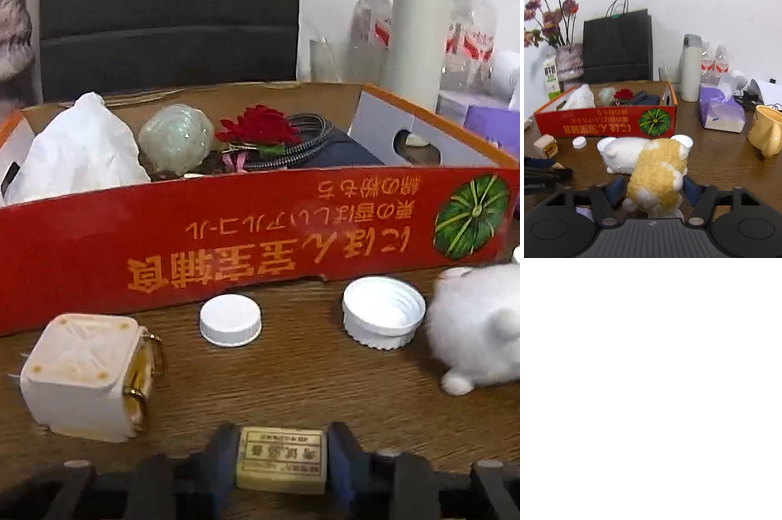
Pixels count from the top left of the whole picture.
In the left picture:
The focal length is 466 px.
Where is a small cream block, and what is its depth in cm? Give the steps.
Position in the image: (282, 454)
Endpoints: (280, 493), (283, 428)
Size in the image = sqrt((283 - 280)^2 + (493 - 428)^2) = 65 px
Real size: about 2.3 cm
Distance from the camera = focal length * real size / size in the image = 466 * 2.3 / 65 = 16.5 cm
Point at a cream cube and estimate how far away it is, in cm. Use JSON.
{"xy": [82, 377], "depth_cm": 15.2}
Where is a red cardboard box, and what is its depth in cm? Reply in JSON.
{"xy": [228, 272], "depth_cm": 22.9}
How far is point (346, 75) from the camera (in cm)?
52.3
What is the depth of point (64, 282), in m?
0.200
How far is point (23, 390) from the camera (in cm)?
15.3
